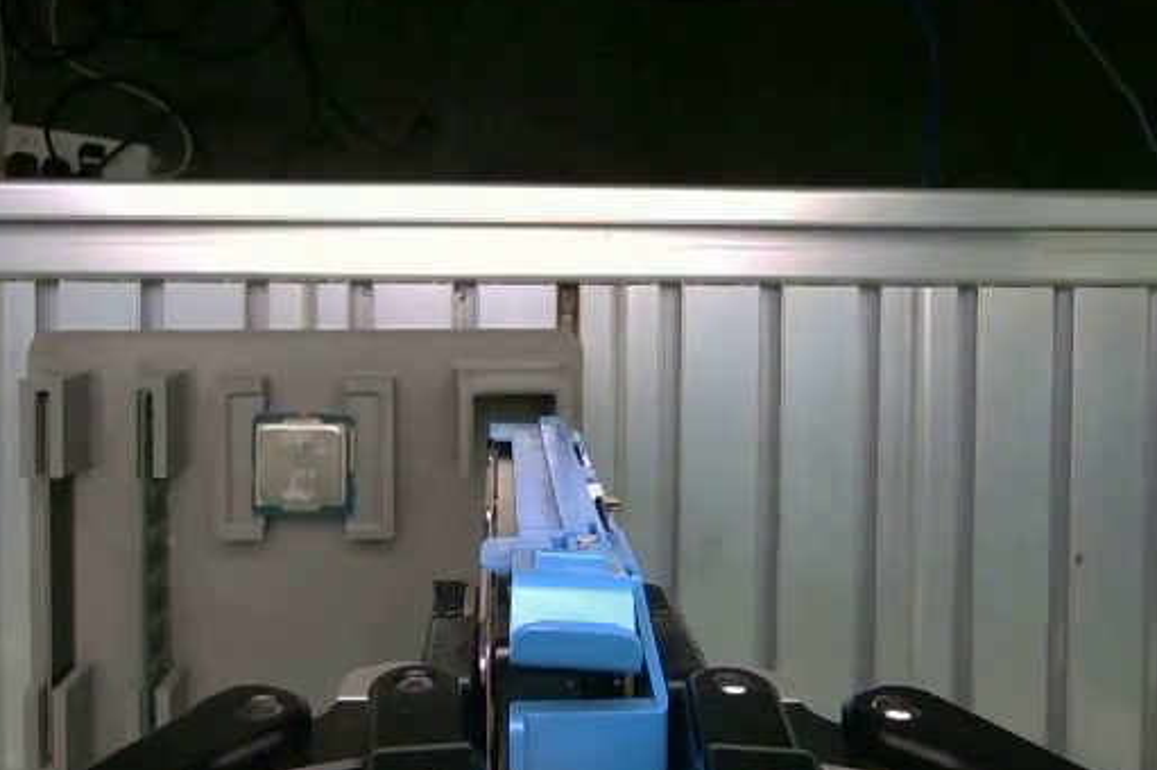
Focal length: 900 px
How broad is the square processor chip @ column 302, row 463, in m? Somewhere near 0.036 metres.
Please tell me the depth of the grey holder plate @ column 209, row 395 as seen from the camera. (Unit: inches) Estimated at 13.0 inches.
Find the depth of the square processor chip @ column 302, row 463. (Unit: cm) The camera is 32.2 centimetres from the square processor chip @ column 302, row 463.
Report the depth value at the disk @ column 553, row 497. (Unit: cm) That's 18.7 centimetres.
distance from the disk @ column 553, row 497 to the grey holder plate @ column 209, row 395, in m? About 0.185 metres apart.
